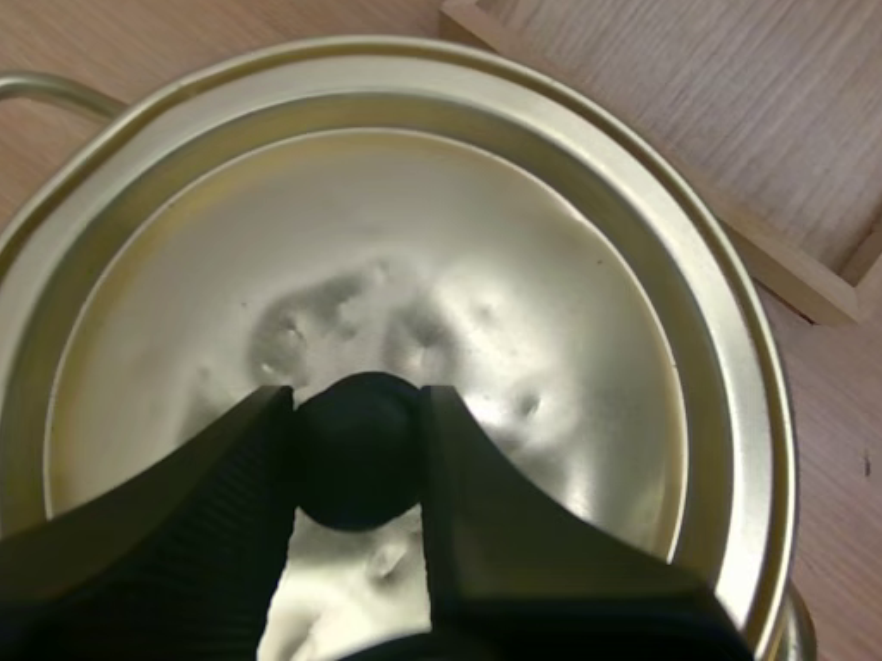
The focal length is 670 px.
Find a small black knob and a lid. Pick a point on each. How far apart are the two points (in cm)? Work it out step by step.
Small black knob: at (357, 460), depth ≈ 11.6 cm
Lid: at (385, 250), depth ≈ 14.7 cm
Difference across the image ≈ 3.6 cm
Depth difference = 14.7 - 11.6 = 3.1 cm
Distance = √(difference across the image² + depth difference²) = √(3.6² + 3.1²) = 4.8 cm
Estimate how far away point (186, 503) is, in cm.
7.7
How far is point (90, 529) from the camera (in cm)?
7.0
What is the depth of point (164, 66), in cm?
23.4
